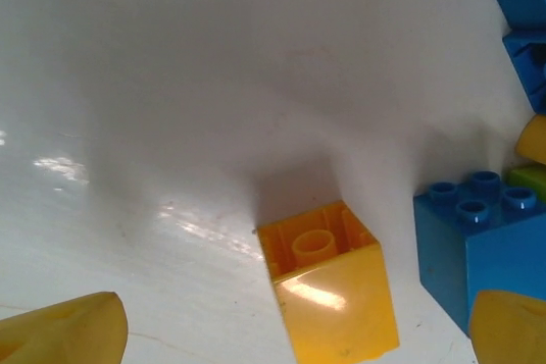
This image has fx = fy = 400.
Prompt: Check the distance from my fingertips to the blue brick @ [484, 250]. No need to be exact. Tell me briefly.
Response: Straight-line range from the fingertips to the blue brick @ [484, 250]: 6 cm.

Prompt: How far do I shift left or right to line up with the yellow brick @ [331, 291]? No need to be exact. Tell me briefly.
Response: Taken left-right from the claw, the yellow brick @ [331, 291] is located 1 cm to the right.

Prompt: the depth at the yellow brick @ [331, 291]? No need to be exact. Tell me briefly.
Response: The depth of the yellow brick @ [331, 291] is 11 cm.

